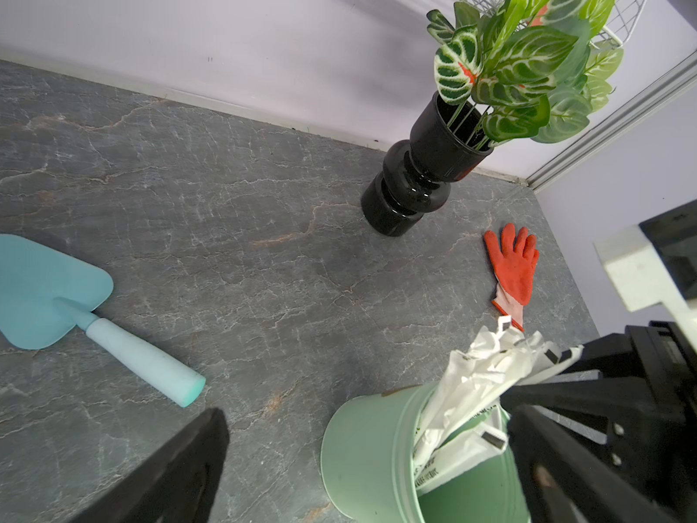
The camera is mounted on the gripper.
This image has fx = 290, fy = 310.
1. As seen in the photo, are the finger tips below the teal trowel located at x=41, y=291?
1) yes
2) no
1) yes
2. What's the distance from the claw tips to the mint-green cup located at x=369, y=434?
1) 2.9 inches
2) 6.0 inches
2) 6.0 inches
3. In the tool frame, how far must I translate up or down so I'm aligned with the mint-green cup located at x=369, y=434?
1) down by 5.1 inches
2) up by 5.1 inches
1) down by 5.1 inches
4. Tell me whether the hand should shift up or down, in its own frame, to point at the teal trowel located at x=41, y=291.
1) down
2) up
1) down
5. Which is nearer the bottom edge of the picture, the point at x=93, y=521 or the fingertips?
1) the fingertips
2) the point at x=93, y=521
2) the point at x=93, y=521
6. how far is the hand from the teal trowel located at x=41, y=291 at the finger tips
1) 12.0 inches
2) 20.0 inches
1) 12.0 inches
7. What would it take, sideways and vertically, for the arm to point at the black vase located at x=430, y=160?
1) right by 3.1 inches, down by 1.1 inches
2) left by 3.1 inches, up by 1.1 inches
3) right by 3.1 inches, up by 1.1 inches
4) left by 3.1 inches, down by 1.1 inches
3) right by 3.1 inches, up by 1.1 inches
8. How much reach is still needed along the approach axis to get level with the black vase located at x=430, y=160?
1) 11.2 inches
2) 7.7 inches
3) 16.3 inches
1) 11.2 inches
